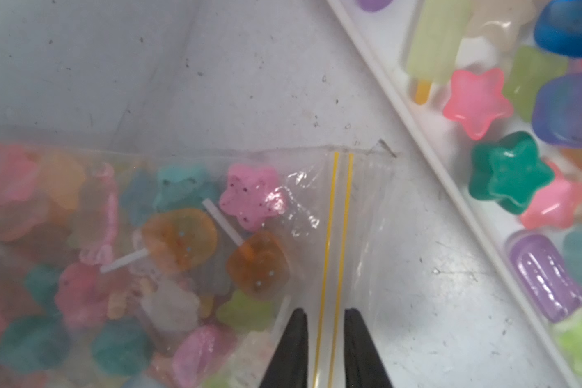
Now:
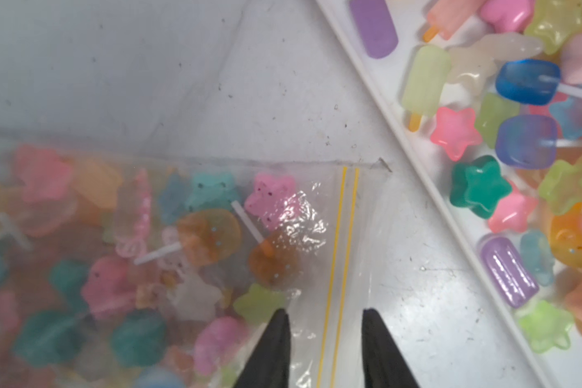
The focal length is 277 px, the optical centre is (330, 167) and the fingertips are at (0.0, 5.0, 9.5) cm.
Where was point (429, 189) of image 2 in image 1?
[442, 177]
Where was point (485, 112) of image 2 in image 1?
[518, 73]
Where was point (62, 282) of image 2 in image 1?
[37, 289]
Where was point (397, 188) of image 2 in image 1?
[403, 176]
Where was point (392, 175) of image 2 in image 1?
[396, 160]
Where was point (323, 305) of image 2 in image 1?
[316, 312]
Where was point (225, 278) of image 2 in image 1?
[202, 286]
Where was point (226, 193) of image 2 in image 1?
[196, 190]
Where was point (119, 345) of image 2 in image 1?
[100, 354]
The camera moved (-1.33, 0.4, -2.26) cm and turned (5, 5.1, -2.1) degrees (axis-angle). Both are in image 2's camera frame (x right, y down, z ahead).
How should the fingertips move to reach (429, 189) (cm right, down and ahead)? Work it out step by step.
Same point in image 1: (442, 177)
Lens distortion: small
Corrected for the turn = (442, 177) rotated by (-5, -5.1, 2.1) degrees = (414, 204)
Disparity in x = 414 - 429 = -15 px
Pixels from centre = 414 - 330 = 84 px
Depth = (focal length * move right - pixels from centre * move ahead) / disparity = (277 * (-1.33) - 84 * (-2.26)) / (-15) = (-368.41 - (-189.84)) / (-15) = -178.57 / (-15) = 11.9 cm
Right of the camera = (x - centre x) * depth / focal length = (429 - 330) * 11.9 / 277 = 4.3 cm
Down from the camera = (y - centre y) * depth / focal length = (189 - 167) * 11.9 / 277 = 0.9 cm
From the fingertips = (right, down, depth) - fingertips = (4.3, 0.9, 11.9) - (0.0, 5.0, 9.5) = (4.3, -4.1, 2.4) cm
Would the fingertips close on that exact spot? no
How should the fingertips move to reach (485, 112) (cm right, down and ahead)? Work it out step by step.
Same point in image 1: (518, 73)
Lens distortion: small
Corrected for the turn = (518, 73) rotated by (-5, -5.1, 2.1) degrees = (483, 109)
Disparity in y = 109 - 112 = -3 px, too small to triangulate
Depth ≈ 11.6 cm
Right of the camera = (x - centre x) * depth / focal length = (485 - 330) * 11.6 / 277 = 6.5 cm
Down from the camera = (y - centre y) * depth / focal length = (112 - 167) * 11.6 / 277 = -2.3 cm
From the fingertips = (right, down, depth) - fingertips = (6.5, -2.3, 11.6) - (0.0, 5.0, 9.5) = (6.5, -7.3, 2.1) cm
Would the fingertips close on that exact spot? no
